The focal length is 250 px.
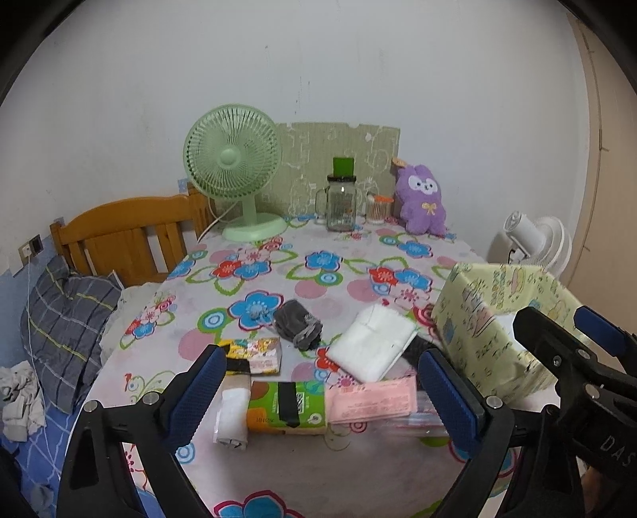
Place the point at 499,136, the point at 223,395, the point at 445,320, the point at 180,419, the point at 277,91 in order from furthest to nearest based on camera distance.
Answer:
the point at 499,136
the point at 277,91
the point at 445,320
the point at 223,395
the point at 180,419

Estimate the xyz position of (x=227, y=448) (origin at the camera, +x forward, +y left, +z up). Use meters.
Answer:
(0.178, 0.088, -0.160)

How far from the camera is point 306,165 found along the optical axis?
0.657 m

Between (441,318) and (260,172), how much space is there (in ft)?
1.422

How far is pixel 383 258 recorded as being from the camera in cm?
49.8

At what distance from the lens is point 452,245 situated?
56.2 centimetres

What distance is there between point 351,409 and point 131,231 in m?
0.905

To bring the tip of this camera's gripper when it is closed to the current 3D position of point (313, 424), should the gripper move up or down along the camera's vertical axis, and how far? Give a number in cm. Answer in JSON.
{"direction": "down", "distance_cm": 9.2}

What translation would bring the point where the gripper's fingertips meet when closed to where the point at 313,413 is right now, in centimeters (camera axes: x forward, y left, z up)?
(6.2, 0.6, -8.4)

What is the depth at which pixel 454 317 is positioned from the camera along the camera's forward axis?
0.255 meters

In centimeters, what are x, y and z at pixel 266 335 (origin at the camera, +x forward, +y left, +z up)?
(31.2, 7.1, -7.5)

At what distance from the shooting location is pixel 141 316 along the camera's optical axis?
0.330 m

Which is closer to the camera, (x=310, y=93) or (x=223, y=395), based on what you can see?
(x=223, y=395)

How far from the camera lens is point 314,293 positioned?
0.392 metres

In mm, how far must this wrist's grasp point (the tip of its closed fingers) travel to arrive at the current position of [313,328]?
148

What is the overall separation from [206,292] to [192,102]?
0.589 metres

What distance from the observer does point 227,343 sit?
0.265 meters

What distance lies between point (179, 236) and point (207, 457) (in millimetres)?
730

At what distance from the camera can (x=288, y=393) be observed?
8.32 inches

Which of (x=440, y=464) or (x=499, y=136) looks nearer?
(x=440, y=464)

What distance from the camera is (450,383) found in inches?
3.17

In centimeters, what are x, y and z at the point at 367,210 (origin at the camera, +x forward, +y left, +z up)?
(66.9, -13.1, 19.1)

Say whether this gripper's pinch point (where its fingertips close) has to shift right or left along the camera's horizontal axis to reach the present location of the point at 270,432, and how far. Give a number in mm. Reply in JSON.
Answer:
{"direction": "left", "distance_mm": 46}

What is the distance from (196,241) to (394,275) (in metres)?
0.647

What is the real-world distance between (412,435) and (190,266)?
495mm

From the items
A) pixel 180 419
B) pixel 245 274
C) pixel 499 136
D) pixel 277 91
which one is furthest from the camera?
pixel 499 136

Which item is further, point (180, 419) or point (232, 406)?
point (232, 406)
